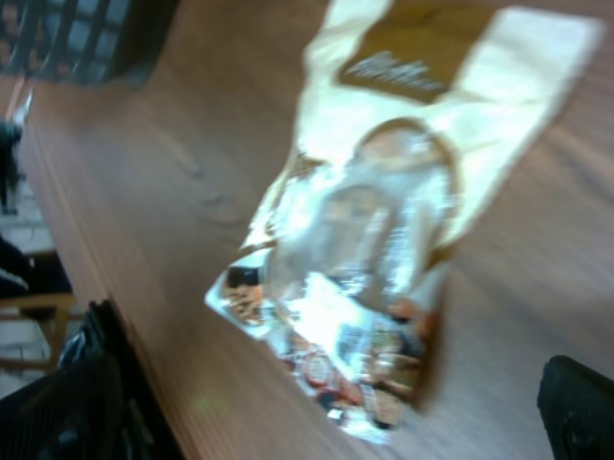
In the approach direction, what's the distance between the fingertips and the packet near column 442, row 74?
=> 5.9 in.
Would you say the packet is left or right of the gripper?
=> Right.
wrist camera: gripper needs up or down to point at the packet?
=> Up.
